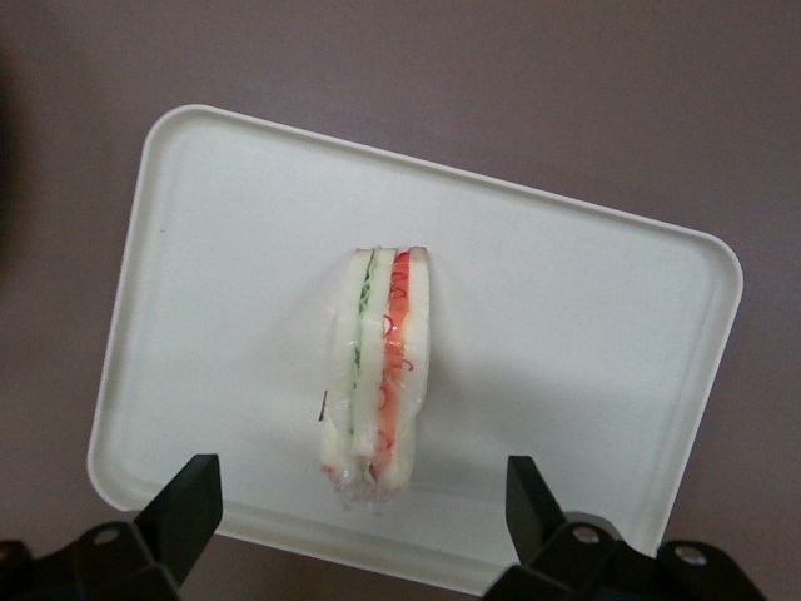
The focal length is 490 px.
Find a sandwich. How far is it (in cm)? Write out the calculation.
Location: (377, 376)
Edge pixels: (331, 365), (427, 379)
Apparent size = √((427 − 331)² + (379 − 365)²) = 97 px
Actual size ≈ 5.0 cm
Depth = focal length × actual size / apparent size = 490 × 5.0 / 97 = 25.3 cm
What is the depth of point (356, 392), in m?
0.243
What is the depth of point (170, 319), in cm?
31.3
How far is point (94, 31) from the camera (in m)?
0.297
